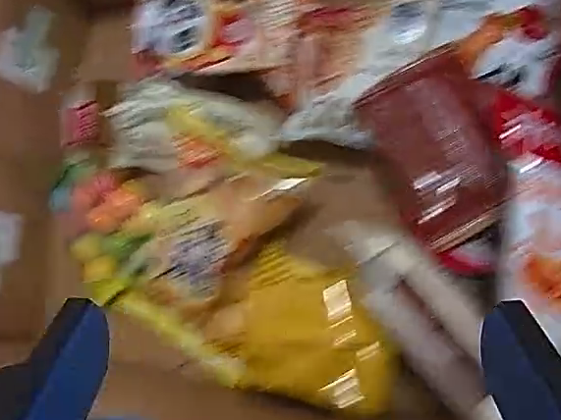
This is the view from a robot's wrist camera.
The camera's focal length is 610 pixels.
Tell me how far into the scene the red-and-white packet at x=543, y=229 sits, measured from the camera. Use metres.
0.229 meters.
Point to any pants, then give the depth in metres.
Not in this picture.
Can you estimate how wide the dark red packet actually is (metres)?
0.051 meters.
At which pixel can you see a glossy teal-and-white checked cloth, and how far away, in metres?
Not in this picture.
